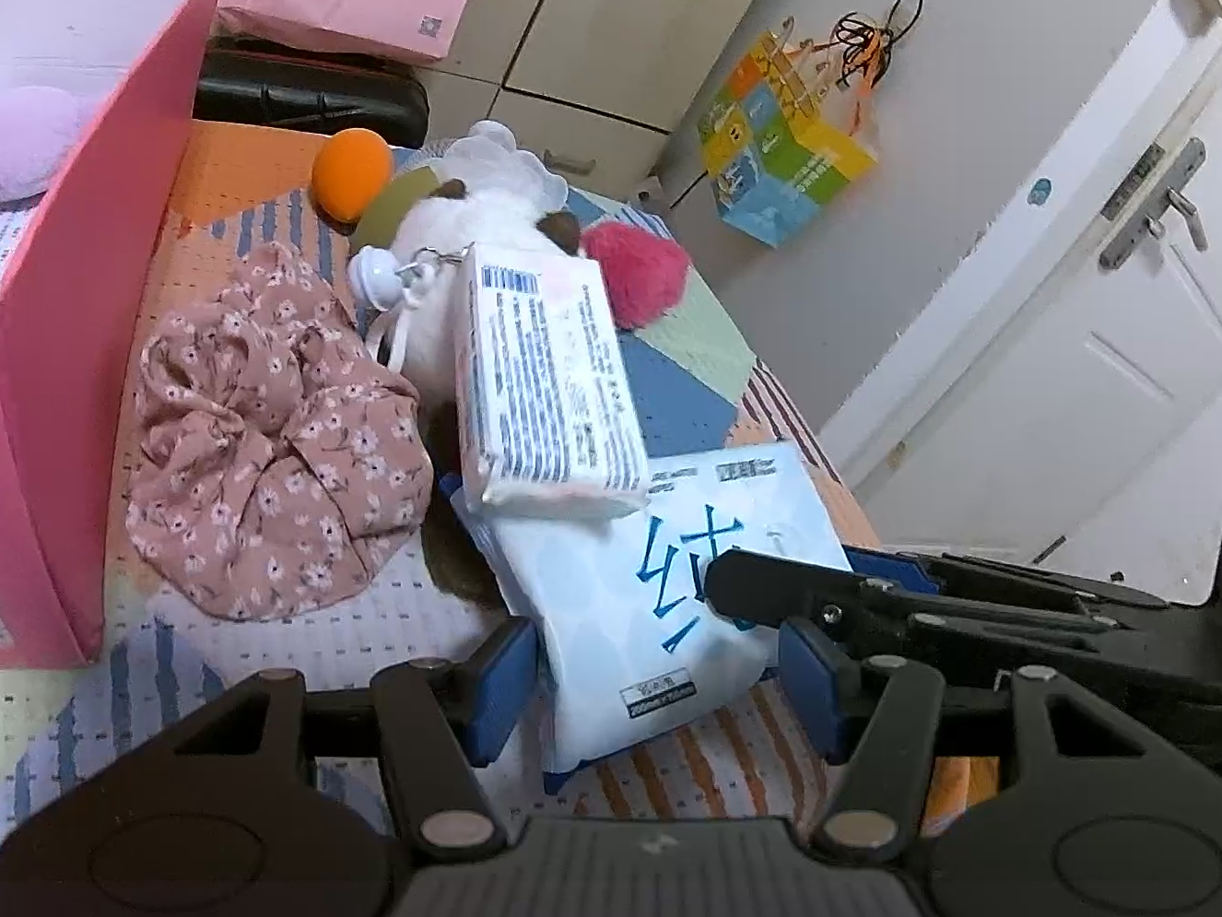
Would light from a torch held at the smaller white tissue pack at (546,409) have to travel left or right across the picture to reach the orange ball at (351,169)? left
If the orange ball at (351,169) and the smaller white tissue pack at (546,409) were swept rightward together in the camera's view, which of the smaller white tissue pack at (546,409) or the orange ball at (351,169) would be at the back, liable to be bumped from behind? the orange ball
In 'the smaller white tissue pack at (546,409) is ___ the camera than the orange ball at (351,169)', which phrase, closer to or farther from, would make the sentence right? closer to
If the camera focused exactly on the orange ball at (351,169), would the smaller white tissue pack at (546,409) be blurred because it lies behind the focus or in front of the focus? in front of the focus
